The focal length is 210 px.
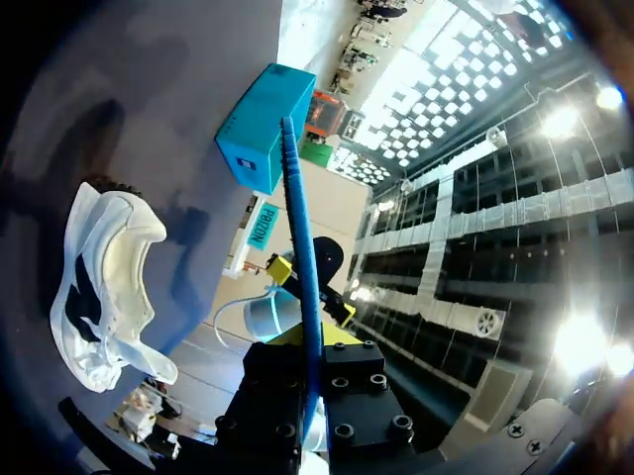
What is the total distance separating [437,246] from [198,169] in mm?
5554

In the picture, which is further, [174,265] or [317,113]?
[317,113]

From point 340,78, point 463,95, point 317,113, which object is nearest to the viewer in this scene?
point 317,113

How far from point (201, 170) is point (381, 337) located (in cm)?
637.2

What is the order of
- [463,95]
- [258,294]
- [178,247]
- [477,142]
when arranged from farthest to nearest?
[477,142] > [463,95] > [258,294] > [178,247]

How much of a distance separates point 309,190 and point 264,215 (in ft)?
3.34

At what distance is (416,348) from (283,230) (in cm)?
446.0

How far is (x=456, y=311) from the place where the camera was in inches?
145.94

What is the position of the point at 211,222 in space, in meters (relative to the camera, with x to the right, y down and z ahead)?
(-0.334, -0.065, 0.614)

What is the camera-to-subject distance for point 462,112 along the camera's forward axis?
4.00m

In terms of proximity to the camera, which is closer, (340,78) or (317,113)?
(317,113)

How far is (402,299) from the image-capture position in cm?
530.6

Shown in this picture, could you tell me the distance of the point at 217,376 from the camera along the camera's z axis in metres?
1.88

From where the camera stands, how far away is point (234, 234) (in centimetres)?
99.8

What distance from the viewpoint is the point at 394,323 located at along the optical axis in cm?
533.3

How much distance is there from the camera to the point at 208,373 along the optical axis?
6.105 feet

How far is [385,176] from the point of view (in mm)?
7120

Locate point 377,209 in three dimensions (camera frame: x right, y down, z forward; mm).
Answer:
(2316, -1226, 7441)

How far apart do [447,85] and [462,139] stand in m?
1.78

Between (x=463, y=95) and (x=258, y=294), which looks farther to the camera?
(x=463, y=95)

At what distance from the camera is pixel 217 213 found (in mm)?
638

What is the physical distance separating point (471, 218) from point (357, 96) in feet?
15.66

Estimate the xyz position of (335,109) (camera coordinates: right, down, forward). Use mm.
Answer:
(349, -2317, 3104)
